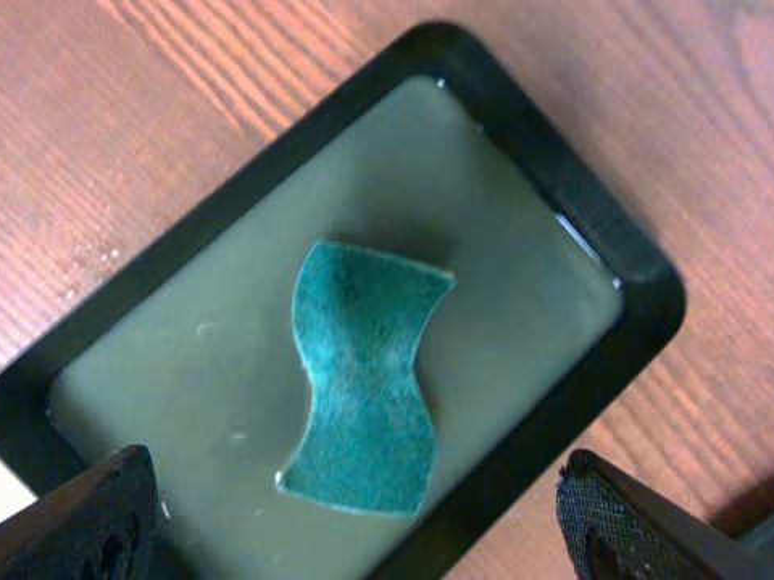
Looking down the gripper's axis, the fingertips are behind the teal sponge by 120 mm.
